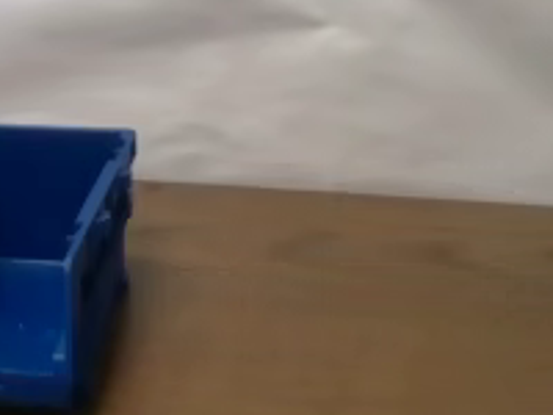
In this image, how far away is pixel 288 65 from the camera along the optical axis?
0.576 m

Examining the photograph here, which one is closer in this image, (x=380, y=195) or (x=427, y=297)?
(x=427, y=297)

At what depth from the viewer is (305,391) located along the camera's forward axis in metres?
0.415

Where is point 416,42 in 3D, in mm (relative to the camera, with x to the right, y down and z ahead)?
(82, -97, 572)

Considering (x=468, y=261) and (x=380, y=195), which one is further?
(x=380, y=195)

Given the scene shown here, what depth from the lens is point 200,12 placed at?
564mm

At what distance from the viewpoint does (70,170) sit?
1.588ft

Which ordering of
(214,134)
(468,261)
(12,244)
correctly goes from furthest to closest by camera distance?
(214,134) → (468,261) → (12,244)

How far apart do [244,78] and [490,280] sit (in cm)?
19.4

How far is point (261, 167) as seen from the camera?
60.9 centimetres

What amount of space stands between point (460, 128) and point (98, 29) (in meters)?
0.236

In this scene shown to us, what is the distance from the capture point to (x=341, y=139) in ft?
1.966

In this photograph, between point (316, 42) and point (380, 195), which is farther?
point (380, 195)

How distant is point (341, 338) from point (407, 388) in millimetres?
49

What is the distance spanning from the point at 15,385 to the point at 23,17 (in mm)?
292

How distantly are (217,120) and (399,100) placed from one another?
115mm

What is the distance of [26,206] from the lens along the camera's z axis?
0.492 m

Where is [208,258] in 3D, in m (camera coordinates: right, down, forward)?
(-0.040, 0.030, 0.526)

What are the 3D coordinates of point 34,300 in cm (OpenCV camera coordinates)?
(-12.8, 4.9, 46.6)

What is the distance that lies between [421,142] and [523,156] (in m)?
0.066

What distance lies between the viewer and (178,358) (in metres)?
0.433

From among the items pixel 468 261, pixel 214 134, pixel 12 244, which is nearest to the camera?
pixel 12 244

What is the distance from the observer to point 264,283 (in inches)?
19.84
